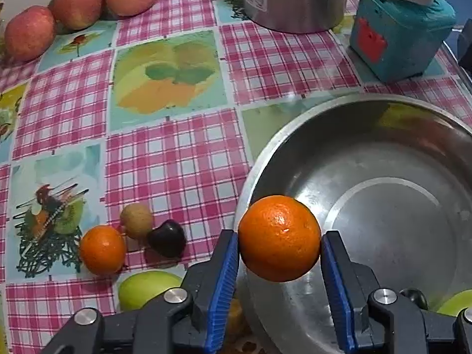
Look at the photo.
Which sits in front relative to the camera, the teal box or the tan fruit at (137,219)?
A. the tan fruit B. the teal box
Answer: A
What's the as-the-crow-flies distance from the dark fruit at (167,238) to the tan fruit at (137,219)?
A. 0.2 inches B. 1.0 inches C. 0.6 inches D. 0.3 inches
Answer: B
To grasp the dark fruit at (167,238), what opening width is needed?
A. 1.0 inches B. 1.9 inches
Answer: A
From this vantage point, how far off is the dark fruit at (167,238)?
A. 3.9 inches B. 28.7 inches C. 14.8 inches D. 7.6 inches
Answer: D
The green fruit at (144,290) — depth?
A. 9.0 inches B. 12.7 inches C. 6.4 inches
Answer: C
